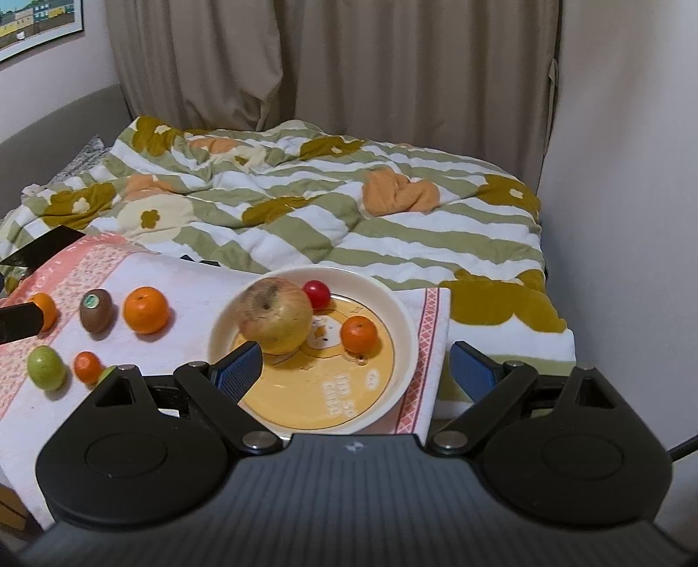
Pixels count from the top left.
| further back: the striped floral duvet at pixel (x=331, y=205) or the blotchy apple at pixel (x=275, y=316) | The striped floral duvet |
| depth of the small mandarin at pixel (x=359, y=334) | 30.1 cm |
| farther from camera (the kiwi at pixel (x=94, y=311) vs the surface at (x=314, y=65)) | The surface at (x=314, y=65) |
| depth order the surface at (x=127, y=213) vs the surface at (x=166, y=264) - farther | The surface at (x=127, y=213) |
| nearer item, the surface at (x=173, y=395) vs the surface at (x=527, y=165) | The surface at (x=173, y=395) |
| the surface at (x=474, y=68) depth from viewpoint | 105.2 cm |
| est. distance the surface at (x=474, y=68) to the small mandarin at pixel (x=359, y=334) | 123.2 cm |
